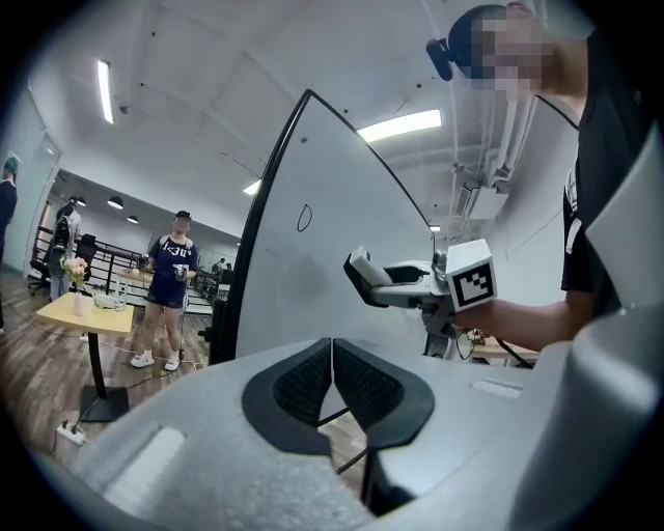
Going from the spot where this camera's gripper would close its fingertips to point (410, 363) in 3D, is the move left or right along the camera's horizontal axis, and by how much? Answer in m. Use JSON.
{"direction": "right", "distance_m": 0.032}

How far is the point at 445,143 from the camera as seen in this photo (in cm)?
165.4

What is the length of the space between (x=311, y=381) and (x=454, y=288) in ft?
0.655

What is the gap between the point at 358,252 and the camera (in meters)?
0.254

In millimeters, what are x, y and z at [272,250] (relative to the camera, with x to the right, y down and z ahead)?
(-104, -24, 259)

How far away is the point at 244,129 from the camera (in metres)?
2.161

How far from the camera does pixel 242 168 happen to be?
9.521 ft

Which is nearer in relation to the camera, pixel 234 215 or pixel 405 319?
pixel 405 319

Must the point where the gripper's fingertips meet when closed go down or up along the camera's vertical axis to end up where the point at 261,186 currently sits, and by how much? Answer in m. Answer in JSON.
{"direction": "up", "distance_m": 0.191}

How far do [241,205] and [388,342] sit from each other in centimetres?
450.4

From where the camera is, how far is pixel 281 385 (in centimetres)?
6.1

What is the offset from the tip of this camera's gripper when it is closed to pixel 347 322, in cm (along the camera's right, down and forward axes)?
(2.8, 9.4, 27.3)

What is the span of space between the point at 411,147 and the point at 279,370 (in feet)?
9.694

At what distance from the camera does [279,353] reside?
0.085 metres

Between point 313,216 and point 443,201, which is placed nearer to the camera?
point 313,216

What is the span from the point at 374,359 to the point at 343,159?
49.0 cm

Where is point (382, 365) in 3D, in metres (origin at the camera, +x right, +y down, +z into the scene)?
(0.025, 0.052, 0.070)

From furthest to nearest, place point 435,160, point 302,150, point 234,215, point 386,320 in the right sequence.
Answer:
point 234,215, point 435,160, point 386,320, point 302,150

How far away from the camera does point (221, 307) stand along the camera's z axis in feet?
0.643

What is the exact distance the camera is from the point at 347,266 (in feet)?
0.867

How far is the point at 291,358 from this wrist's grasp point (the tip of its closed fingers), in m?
0.044

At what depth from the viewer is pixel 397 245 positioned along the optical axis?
0.622m

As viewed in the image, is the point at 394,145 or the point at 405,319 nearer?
the point at 405,319

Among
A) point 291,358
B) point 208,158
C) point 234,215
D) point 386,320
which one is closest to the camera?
point 291,358

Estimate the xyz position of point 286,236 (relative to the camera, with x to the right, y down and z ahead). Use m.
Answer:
(-0.085, -0.050, 0.279)

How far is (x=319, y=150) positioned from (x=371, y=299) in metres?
0.369

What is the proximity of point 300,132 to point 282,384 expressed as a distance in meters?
0.448
